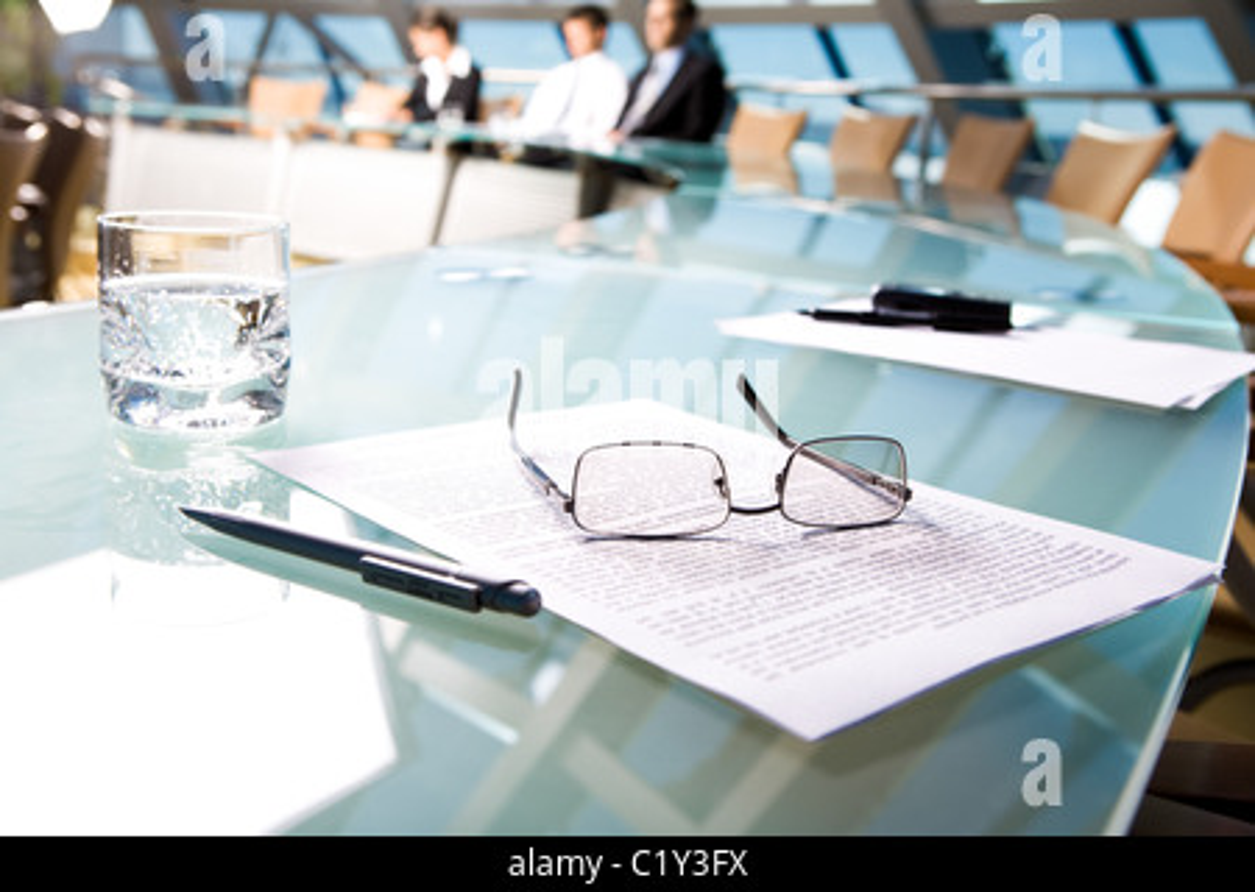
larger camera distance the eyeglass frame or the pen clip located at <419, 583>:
The eyeglass frame
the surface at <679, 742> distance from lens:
54.0 cm
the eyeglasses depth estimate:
71.5 cm
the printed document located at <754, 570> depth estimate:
64.5 cm
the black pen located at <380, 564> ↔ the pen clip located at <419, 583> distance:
1.6 cm
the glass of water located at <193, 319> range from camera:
79.9 cm
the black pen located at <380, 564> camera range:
60.2 cm
